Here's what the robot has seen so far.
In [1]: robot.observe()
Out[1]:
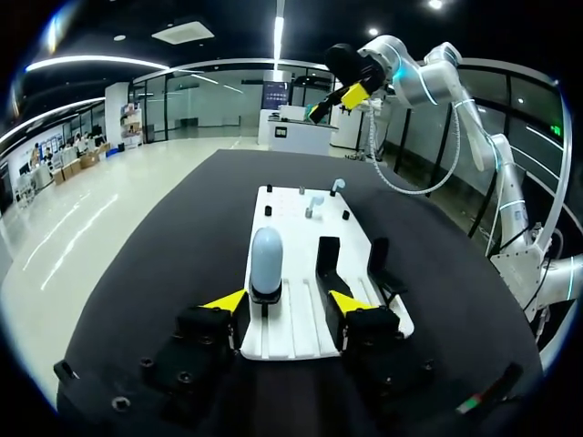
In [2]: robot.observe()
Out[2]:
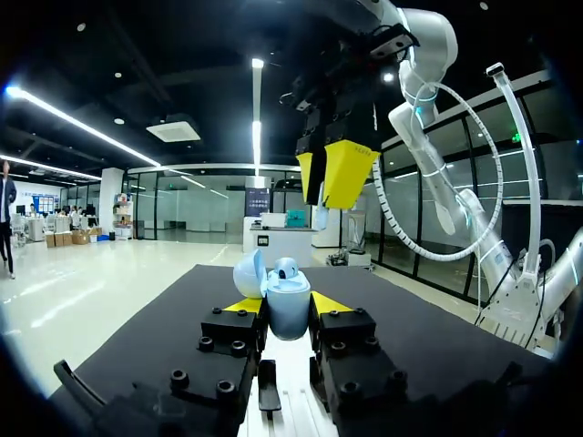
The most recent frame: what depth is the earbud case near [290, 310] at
0.10 meters.
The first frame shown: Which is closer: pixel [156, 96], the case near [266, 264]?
The case near [266, 264], by the look of it.
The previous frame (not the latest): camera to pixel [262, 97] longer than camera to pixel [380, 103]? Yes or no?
yes
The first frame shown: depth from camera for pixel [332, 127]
Approximately 2.31 meters.
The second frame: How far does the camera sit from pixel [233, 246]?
Looks like 4.47 meters.
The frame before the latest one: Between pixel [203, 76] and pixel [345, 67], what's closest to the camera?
That's pixel [345, 67].
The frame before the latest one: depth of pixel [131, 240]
It's roughly 0.20 meters from the lens.
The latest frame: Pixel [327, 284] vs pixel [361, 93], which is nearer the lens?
Pixel [361, 93] is in front.
